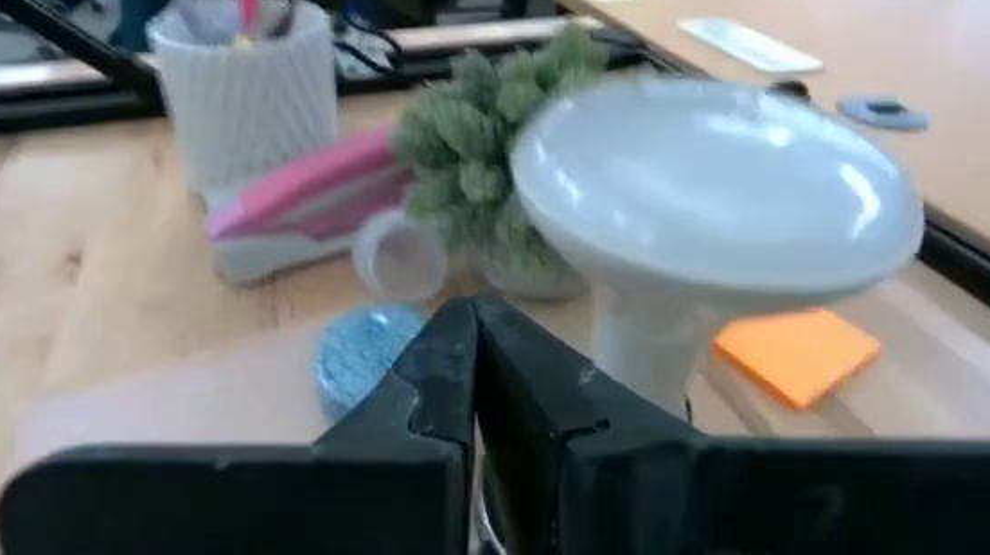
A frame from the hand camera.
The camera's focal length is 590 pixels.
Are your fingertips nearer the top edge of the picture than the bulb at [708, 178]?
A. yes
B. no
B. no
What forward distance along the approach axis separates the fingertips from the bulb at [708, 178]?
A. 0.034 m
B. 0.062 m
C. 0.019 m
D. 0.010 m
A. 0.034 m
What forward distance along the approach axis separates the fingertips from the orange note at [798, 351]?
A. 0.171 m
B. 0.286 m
A. 0.171 m
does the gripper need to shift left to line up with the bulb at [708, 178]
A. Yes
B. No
B. No
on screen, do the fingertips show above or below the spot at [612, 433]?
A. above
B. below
A. above
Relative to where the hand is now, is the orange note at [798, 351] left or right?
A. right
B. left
A. right
